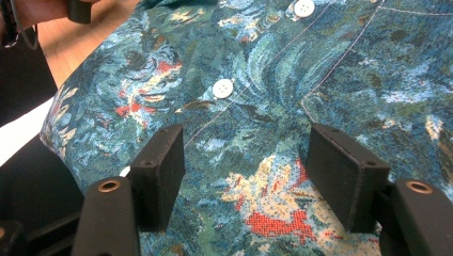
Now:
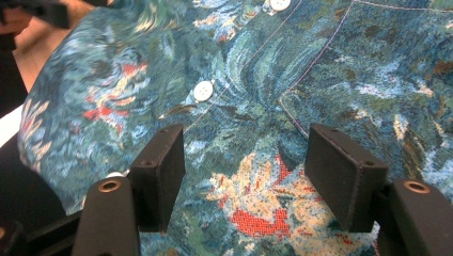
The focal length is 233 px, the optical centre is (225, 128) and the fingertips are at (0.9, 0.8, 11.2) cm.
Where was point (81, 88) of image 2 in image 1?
[115, 81]
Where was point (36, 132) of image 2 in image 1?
[63, 117]
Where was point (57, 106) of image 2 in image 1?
[86, 94]
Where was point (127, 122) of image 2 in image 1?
[153, 119]
